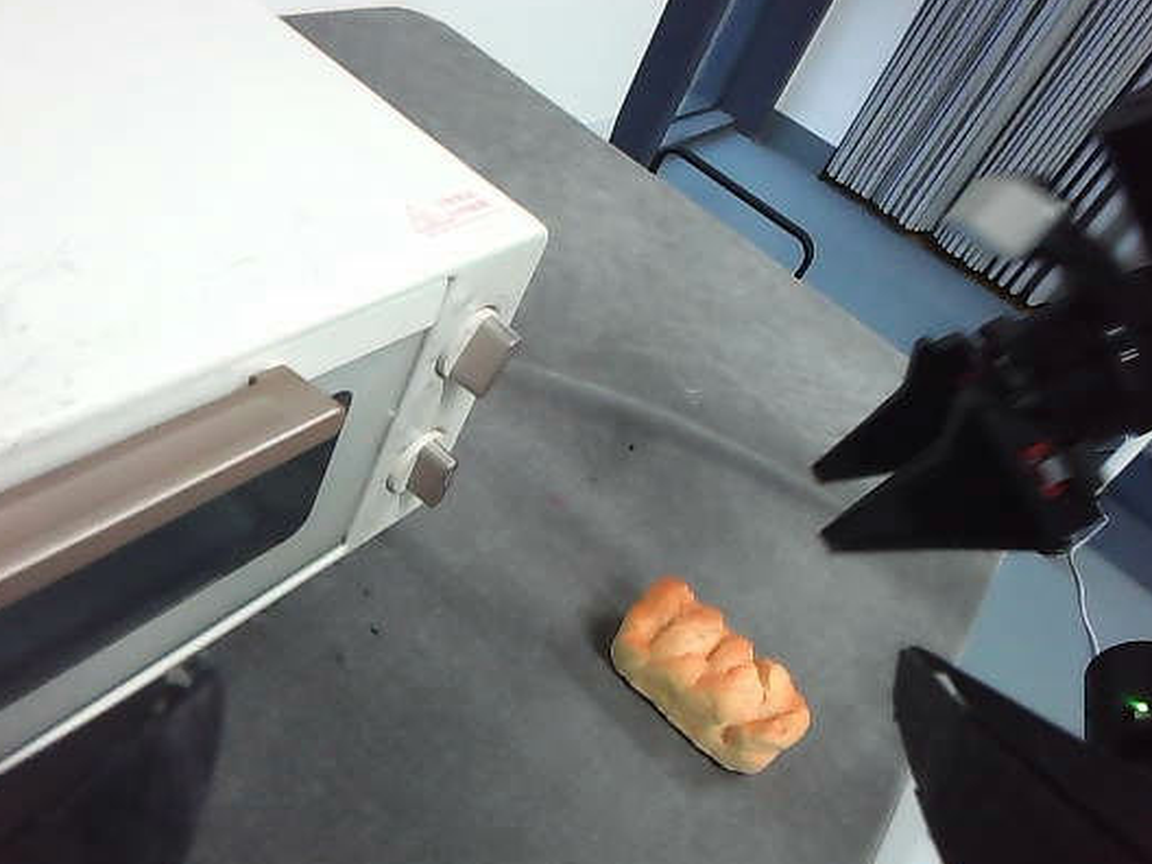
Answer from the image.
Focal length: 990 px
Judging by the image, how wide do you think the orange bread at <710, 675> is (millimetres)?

58 millimetres

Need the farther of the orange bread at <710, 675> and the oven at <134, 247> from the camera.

The orange bread

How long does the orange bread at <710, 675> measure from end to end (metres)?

0.102 metres

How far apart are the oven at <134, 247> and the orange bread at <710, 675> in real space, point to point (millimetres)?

330 millimetres

